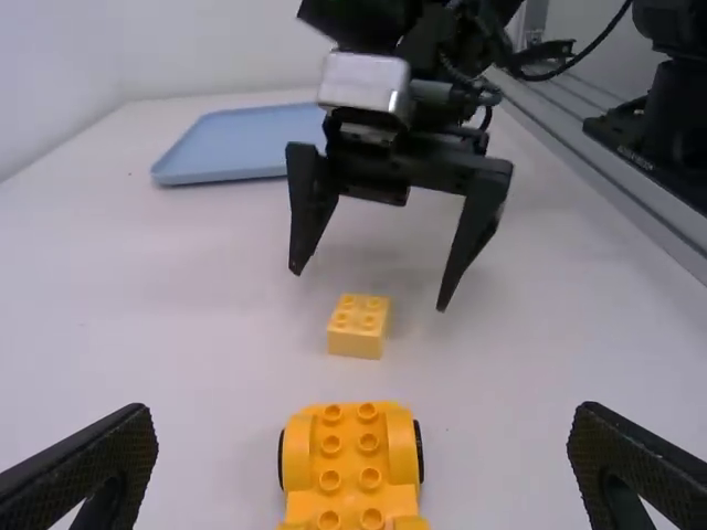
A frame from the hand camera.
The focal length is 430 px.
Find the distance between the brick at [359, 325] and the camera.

250 millimetres

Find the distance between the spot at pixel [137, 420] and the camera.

86 millimetres

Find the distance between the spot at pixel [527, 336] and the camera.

264 millimetres

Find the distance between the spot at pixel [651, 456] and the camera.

71 millimetres

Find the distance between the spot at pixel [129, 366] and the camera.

261 millimetres

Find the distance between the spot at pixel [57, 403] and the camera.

241 millimetres

